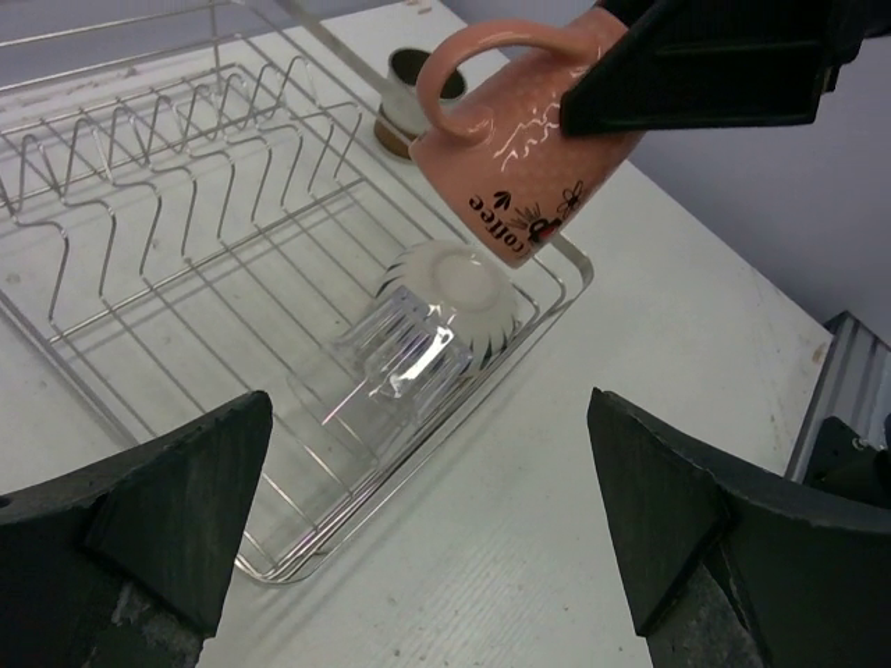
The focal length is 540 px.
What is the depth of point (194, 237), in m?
0.423
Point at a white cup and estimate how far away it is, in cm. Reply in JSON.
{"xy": [453, 285], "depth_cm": 38.4}
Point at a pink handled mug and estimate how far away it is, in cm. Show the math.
Location: (522, 153)
Edges: (454, 35), (604, 184)
Span in the image = sqrt((604 - 454)^2 + (184 - 35)^2) = 211 px
Actual span: about 7.9 cm
Distance = focal length * actual span / span in the image = 540 * 7.9 / 211 = 20.2 cm
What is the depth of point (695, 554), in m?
0.087
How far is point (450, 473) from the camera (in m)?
0.399
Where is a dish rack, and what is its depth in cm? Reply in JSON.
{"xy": [124, 208], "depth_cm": 41.5}
